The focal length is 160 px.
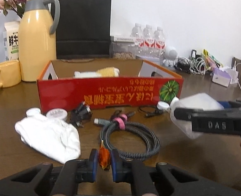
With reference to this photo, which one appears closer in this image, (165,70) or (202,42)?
(165,70)

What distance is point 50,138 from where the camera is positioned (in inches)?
7.74

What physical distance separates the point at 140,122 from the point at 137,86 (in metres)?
0.077

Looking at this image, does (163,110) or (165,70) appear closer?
(163,110)

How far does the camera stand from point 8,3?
0.409m

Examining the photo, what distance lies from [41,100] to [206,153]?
31.5 centimetres

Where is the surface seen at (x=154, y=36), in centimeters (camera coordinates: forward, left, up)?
(77.6, -18.4, 33.2)

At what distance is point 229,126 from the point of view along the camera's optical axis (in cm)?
13.5

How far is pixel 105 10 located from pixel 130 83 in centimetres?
43.0

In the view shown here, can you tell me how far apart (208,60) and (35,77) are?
0.961 metres

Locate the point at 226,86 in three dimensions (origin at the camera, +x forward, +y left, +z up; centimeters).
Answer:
(67.4, -55.6, 7.7)

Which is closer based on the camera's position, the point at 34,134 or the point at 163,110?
the point at 34,134

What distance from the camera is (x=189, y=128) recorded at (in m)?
0.208

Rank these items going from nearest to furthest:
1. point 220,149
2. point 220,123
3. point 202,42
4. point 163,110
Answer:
point 220,123
point 220,149
point 163,110
point 202,42

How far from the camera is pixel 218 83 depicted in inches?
27.44

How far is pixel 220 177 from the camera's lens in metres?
0.170

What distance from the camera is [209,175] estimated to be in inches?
6.95

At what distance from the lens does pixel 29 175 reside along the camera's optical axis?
0.071 meters

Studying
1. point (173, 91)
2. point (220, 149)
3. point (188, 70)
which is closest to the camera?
point (220, 149)

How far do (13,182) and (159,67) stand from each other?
455 millimetres

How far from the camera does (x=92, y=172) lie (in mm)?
88

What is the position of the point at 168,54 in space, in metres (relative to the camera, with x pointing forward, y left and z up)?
(0.795, -0.263, 0.240)

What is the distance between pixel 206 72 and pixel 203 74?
0.165ft
